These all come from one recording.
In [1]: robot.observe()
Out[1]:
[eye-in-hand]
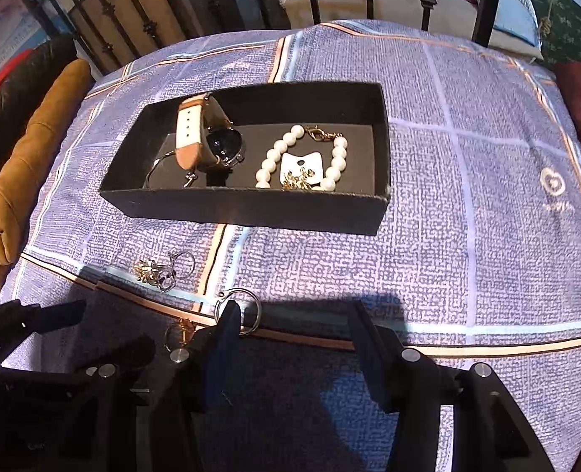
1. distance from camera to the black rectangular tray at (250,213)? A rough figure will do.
15 centimeters
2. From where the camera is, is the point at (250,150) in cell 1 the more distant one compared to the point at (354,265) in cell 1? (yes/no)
yes
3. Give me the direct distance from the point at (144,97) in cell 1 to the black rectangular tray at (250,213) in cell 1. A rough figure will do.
26 centimeters
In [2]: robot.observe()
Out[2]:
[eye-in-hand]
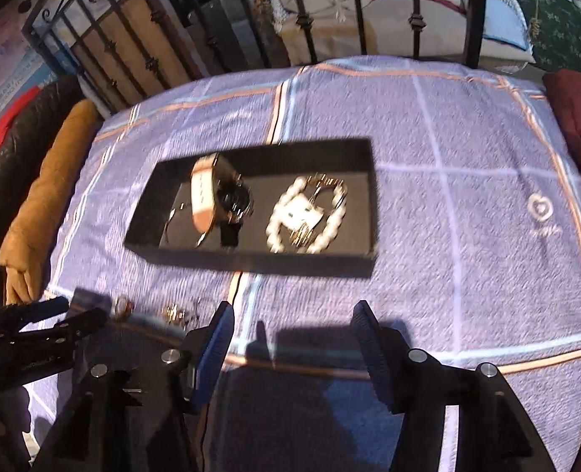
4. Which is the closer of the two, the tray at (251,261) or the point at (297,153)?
the tray at (251,261)
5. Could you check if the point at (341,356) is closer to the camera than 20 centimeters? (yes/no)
yes
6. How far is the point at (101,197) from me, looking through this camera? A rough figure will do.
29 centimeters
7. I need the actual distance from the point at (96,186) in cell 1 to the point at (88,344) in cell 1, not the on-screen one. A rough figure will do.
16 centimeters
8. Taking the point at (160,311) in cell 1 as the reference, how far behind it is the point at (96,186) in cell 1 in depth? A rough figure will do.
6 centimeters
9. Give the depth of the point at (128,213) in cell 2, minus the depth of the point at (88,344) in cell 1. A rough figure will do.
11 centimeters
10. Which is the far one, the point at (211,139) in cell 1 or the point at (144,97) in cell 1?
the point at (144,97) in cell 1
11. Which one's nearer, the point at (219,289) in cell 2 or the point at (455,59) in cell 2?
the point at (219,289) in cell 2
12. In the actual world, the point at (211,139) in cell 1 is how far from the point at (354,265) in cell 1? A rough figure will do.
15 centimeters
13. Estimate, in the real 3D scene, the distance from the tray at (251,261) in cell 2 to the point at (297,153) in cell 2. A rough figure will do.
9 centimeters
